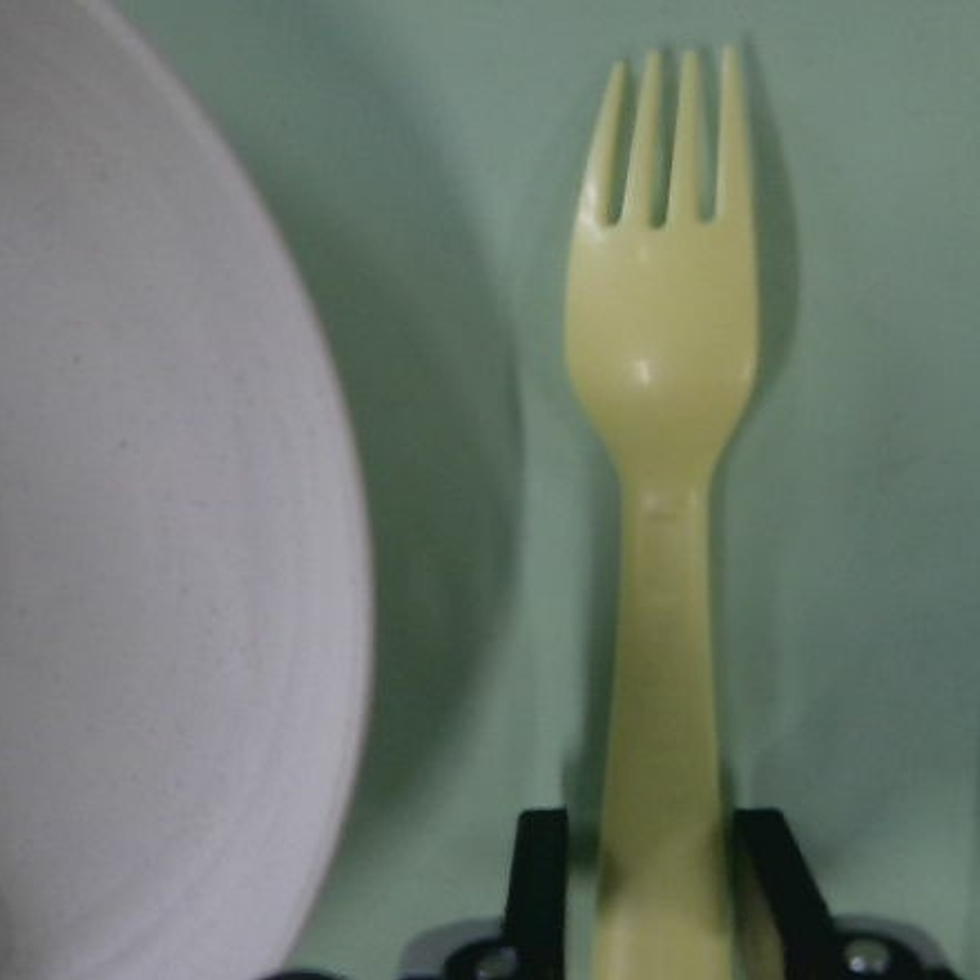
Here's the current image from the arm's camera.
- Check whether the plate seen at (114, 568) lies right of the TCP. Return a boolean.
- false
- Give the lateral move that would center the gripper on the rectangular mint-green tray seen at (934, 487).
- 3.9 cm right
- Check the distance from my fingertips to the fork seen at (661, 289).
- 8.9 cm
